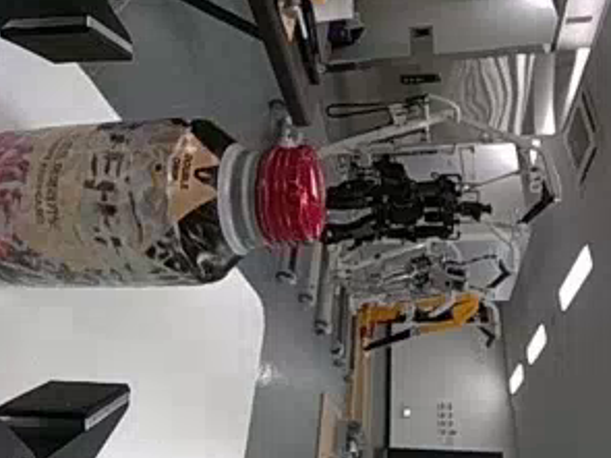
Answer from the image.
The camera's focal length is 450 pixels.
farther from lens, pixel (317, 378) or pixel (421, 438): pixel (421, 438)
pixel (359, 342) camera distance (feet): 19.5
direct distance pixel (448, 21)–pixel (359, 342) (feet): 13.1
